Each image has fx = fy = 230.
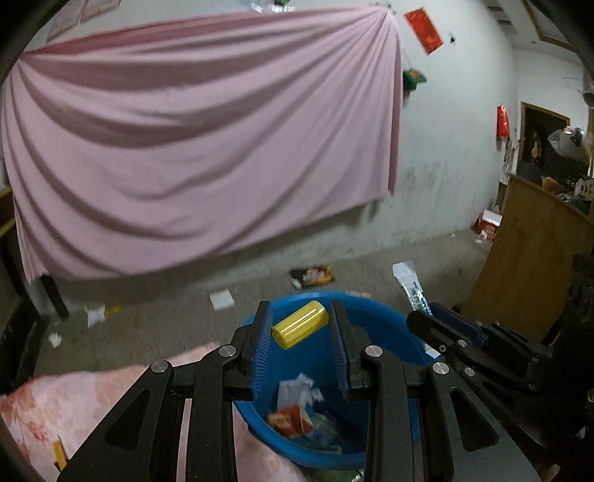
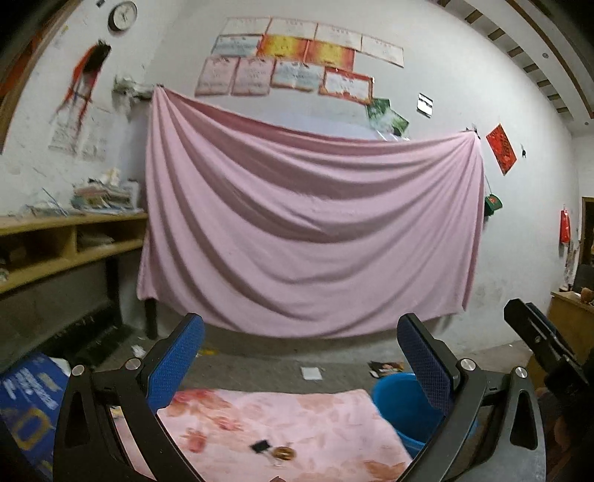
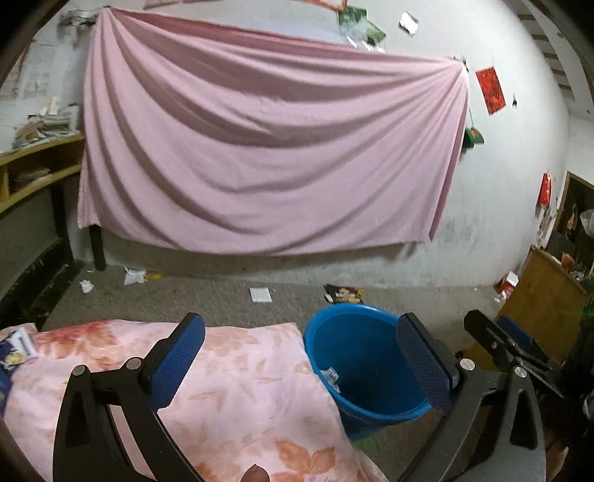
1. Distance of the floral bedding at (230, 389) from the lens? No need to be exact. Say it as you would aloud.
twenty-one centimetres
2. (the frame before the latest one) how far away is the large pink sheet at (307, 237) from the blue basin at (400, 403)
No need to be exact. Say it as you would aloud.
seventy-six centimetres
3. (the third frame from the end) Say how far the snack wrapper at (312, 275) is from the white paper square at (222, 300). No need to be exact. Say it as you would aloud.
forty-six centimetres
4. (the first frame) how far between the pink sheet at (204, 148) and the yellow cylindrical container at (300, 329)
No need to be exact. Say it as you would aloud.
seventy-seven centimetres
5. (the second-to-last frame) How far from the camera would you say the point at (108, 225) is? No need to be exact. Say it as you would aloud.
seventy-seven centimetres
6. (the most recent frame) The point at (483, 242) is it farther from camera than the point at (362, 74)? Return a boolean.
true
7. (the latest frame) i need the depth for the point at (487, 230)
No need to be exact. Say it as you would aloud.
one hundred thirty-seven centimetres
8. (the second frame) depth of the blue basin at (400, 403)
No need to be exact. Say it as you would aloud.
forty-six centimetres
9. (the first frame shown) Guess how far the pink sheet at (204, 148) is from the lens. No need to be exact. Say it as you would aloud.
sixty-nine centimetres
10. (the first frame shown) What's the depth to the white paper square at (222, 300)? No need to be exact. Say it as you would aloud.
ninety-six centimetres
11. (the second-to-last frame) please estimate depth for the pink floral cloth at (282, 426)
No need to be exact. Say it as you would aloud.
twenty-seven centimetres
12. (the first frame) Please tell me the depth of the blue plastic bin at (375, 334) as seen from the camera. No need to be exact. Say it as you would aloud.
thirty-three centimetres
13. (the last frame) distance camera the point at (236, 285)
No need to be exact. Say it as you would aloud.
one hundred twelve centimetres
